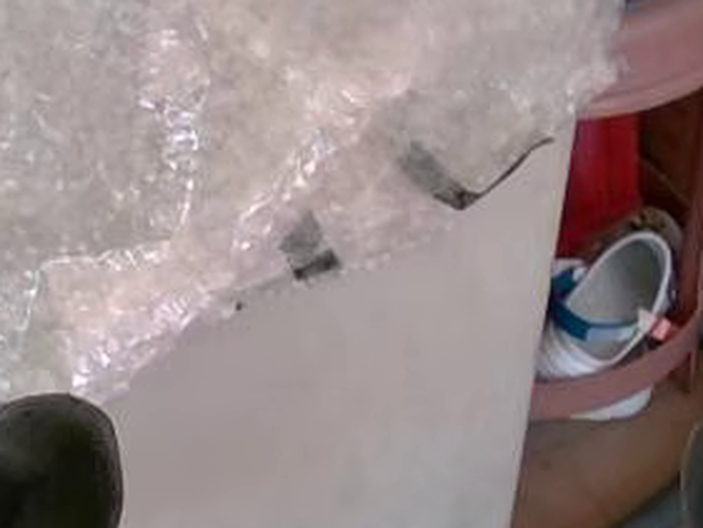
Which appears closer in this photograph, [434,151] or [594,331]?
[434,151]

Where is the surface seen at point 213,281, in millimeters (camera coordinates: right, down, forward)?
(-46, 6, 339)

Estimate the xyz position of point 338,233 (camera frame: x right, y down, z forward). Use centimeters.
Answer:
(-0.5, -1.0, 36.6)

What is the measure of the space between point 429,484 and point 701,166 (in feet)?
1.349

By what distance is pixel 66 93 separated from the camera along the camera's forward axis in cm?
30.1

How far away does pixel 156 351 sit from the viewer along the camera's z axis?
0.339 meters

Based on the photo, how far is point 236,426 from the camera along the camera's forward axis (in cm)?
49.0

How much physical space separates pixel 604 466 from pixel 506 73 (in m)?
0.659

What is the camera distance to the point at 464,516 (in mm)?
687

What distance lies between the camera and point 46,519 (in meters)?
0.079

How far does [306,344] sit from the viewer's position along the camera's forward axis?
0.473m

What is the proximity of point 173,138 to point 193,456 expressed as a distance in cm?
22.0

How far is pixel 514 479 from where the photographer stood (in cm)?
68.3

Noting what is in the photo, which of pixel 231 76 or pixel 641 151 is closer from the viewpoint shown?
pixel 231 76

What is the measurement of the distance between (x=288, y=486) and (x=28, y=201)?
11.28 inches

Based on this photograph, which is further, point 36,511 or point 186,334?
point 186,334

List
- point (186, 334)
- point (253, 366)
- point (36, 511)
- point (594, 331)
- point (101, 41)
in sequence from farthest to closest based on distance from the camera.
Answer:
point (594, 331) → point (253, 366) → point (186, 334) → point (101, 41) → point (36, 511)

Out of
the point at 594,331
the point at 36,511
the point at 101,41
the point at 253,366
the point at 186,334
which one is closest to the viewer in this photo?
the point at 36,511

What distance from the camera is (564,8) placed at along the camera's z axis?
0.376 m

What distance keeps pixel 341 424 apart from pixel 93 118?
26.9 cm

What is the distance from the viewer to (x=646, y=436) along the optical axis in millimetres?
968

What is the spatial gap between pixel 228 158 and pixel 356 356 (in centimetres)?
19.3

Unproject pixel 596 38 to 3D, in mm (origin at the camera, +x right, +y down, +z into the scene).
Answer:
(90, -82, 387)
